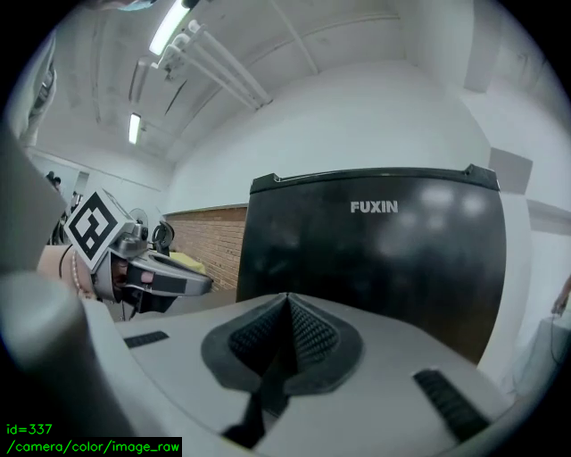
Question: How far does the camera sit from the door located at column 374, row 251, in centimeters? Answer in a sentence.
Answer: Seen from the camera, the door located at column 374, row 251 lies at a depth of 13.1 cm.

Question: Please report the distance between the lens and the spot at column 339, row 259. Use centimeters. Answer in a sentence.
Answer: The spot at column 339, row 259 lies at roughly 14.7 cm from the camera.

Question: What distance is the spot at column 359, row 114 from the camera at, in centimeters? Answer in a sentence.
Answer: Along the camera's viewing axis, the spot at column 359, row 114 is 76.5 cm out.

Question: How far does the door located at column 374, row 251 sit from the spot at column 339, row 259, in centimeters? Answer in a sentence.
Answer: The spot at column 339, row 259 and the door located at column 374, row 251 are 4.0 cm apart.

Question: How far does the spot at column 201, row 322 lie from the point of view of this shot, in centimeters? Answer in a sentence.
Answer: The camera sees the spot at column 201, row 322 at a depth of 5.4 cm.

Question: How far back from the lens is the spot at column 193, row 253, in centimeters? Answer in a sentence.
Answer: The distance between the camera and the spot at column 193, row 253 comes out to 191.5 cm.

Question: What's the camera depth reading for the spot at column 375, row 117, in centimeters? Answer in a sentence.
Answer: The distance between the camera and the spot at column 375, row 117 comes out to 70.3 cm.

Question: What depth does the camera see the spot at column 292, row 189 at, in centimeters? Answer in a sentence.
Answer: Looking through the camera, the spot at column 292, row 189 is about 19.4 cm away.

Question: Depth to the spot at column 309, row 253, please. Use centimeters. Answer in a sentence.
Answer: The distance between the camera and the spot at column 309, row 253 comes out to 16.8 cm.

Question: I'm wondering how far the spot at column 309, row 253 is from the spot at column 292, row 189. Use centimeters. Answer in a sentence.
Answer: In the real scene, the spot at column 292, row 189 and the spot at column 309, row 253 are separated by 9.4 cm, point to point.

